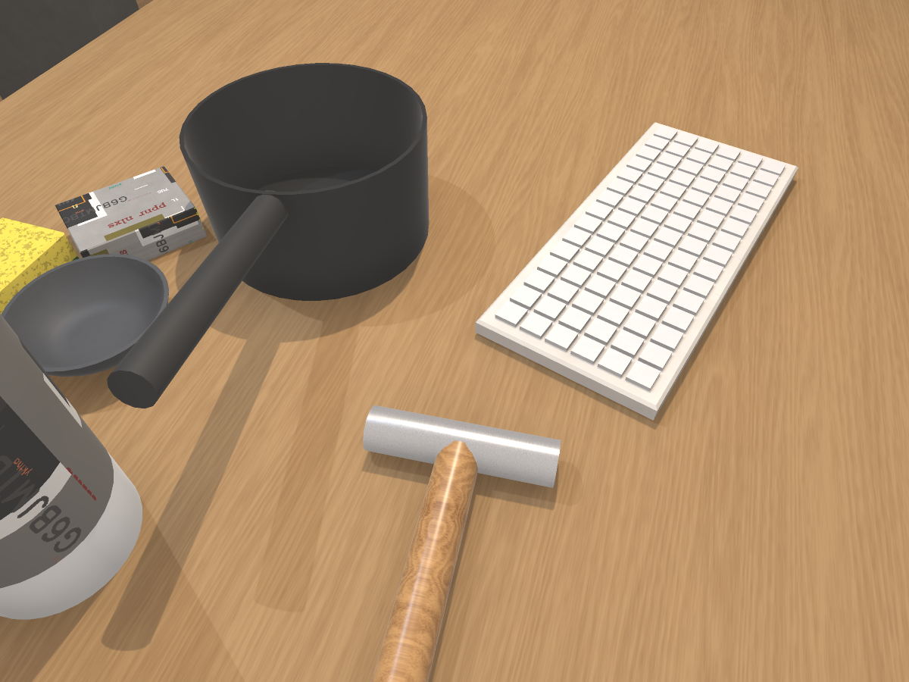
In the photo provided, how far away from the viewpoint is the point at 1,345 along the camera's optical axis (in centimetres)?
25.2

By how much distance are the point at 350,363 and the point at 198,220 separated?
0.184m

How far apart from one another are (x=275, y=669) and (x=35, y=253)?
13.41 inches

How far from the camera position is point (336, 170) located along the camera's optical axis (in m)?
0.571

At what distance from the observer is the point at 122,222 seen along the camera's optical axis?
19.19 inches

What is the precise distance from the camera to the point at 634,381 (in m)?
0.400

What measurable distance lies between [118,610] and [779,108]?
682 mm

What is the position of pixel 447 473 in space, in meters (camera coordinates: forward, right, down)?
(0.350, -0.004, 0.071)

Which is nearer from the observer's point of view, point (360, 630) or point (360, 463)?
point (360, 630)

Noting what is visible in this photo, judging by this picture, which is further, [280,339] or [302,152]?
[302,152]

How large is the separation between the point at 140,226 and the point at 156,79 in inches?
11.54

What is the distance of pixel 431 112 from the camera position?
0.641 metres

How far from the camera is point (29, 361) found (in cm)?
27.3

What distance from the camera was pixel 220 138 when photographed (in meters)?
0.498

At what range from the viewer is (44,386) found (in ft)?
0.921

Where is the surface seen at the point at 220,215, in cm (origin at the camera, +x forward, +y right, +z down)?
(43.4, -15.5, -8.3)

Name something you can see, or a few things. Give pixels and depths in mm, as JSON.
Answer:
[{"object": "box", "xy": [133, 217], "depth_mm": 491}, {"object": "pot", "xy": [317, 227], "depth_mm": 421}]

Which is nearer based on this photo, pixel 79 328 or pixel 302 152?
pixel 79 328
